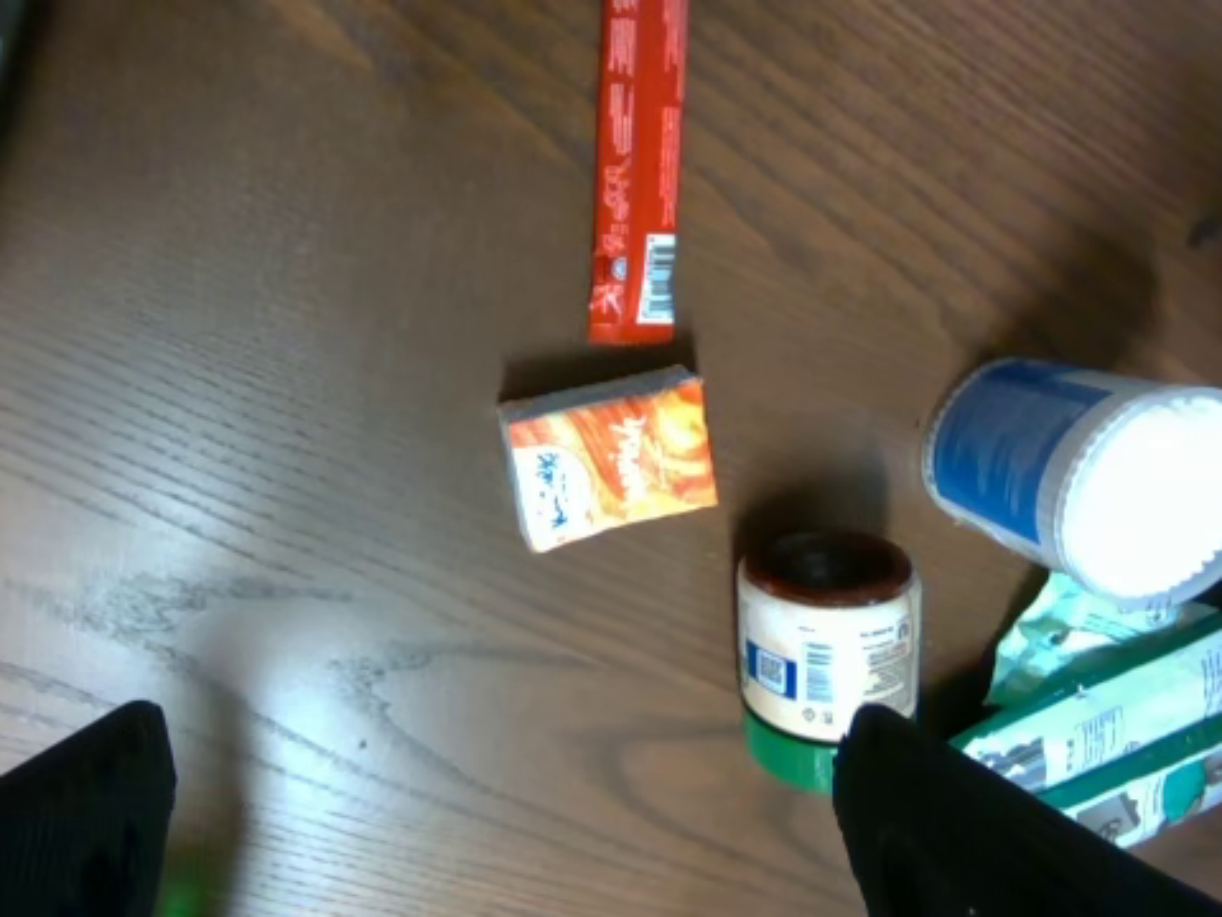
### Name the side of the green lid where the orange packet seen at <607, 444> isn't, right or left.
right

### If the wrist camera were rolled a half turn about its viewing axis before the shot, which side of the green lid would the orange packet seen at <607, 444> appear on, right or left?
right

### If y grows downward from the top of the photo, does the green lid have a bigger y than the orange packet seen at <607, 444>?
yes

